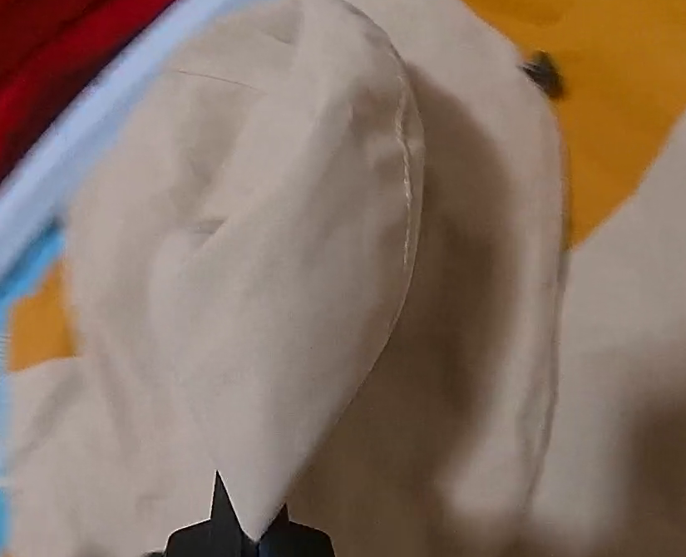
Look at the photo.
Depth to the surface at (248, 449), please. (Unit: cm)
9.9

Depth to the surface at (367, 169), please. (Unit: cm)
12.8

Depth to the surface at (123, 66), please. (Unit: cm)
48.0

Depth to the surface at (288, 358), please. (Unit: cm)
10.7

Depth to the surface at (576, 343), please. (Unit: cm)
17.4

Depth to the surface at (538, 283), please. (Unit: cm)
18.0

